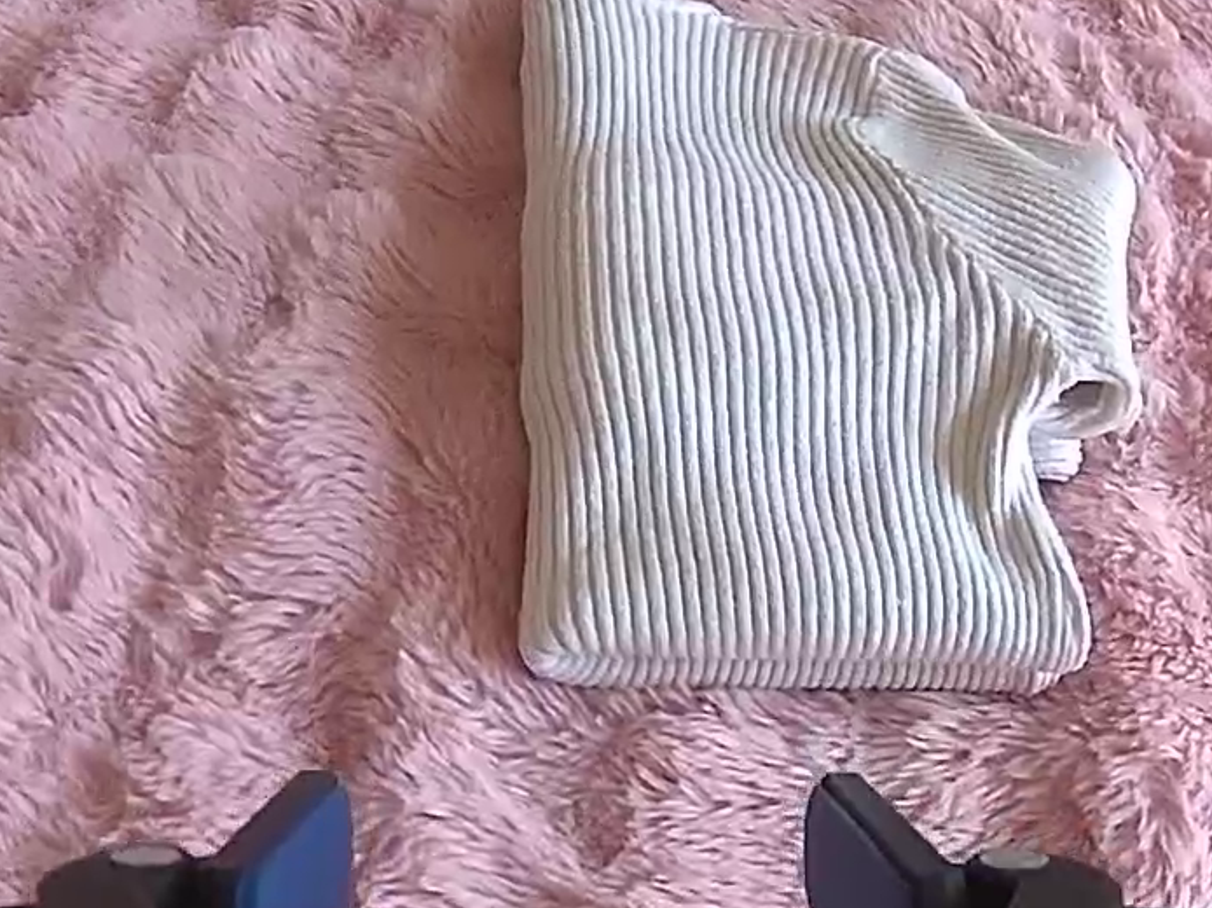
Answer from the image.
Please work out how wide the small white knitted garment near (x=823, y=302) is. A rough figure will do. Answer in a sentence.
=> The physical width of the small white knitted garment near (x=823, y=302) comes out to 19 cm.
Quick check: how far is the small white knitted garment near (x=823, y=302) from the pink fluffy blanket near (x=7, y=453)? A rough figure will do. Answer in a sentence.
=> distance from the small white knitted garment near (x=823, y=302) to the pink fluffy blanket near (x=7, y=453) is roughly 25 cm
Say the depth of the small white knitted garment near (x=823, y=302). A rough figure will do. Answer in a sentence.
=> The small white knitted garment near (x=823, y=302) is at a depth of 39 cm.
